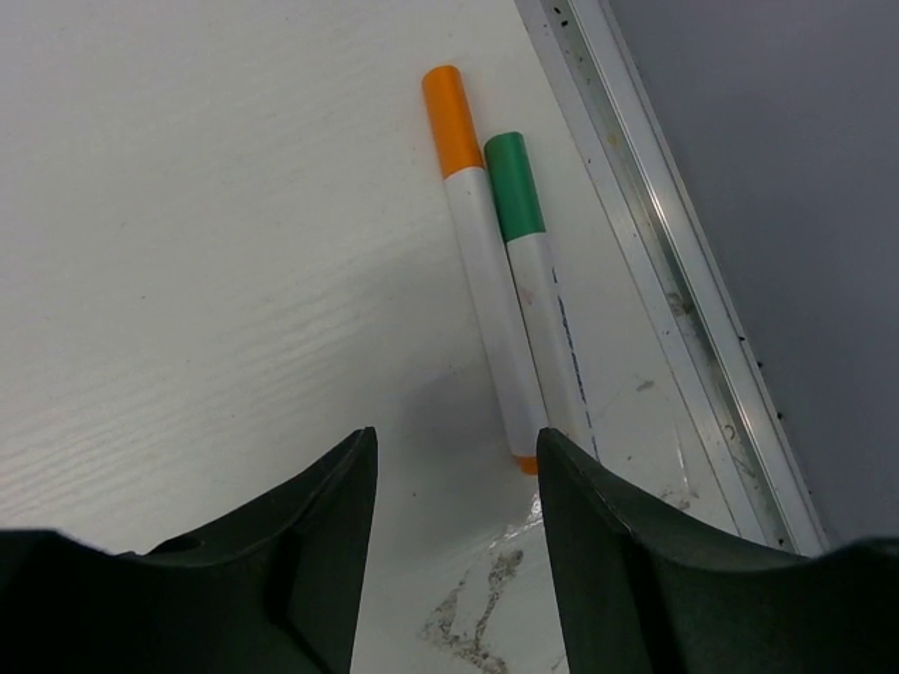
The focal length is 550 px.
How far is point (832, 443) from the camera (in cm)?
19.1
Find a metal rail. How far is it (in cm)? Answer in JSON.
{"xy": [660, 253], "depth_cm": 19.7}
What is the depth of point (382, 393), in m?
0.170
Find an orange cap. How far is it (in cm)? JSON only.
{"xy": [453, 120], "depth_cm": 16.2}
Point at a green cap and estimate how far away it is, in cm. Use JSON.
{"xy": [514, 186], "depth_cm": 16.3}
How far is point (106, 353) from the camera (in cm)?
16.2
